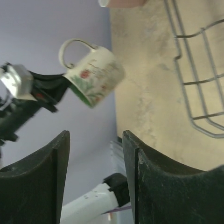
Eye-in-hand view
how far forward must the claw go to be level with the cream mug at pixel (94, 77)
[cm] Number only. -> 22.5
Relative to my fingertips, how far to the side is the cream mug at pixel (94, 77) (cm)? Number only. Use signs: + is right. -> -0.5
